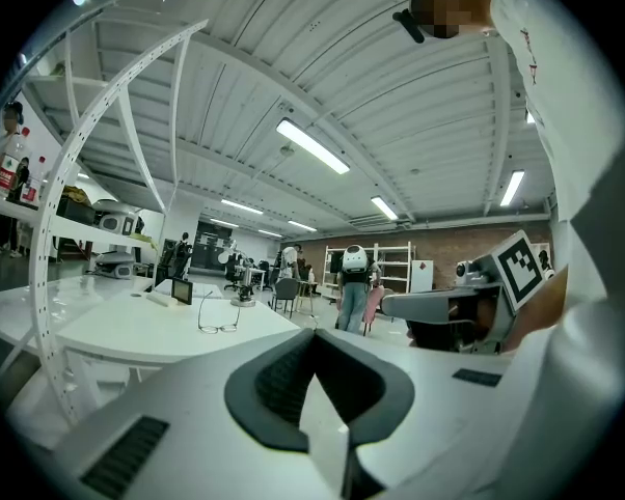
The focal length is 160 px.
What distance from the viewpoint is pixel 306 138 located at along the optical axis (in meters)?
1.603

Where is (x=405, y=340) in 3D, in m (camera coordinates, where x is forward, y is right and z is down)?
(2.180, 1.539, 1.507)

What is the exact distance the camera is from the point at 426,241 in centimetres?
397.0

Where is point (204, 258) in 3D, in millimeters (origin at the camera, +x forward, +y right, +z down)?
(4387, -3438, 289)

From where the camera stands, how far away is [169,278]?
203.6 cm

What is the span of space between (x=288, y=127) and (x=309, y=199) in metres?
2.388

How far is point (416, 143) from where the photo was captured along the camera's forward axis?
1.745 m

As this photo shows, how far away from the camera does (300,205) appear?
14.371 ft

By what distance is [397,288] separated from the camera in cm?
404.3

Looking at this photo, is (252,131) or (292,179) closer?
(252,131)

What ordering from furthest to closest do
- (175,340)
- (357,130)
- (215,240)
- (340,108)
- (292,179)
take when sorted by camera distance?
(215,240), (292,179), (357,130), (340,108), (175,340)

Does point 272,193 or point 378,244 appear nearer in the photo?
point 272,193

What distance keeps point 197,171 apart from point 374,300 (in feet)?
14.715

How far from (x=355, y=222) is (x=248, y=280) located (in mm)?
4396

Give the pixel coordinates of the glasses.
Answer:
[210,329]

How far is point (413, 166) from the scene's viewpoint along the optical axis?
221.4 cm

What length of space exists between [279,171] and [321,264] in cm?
355.7

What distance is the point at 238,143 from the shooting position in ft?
7.084
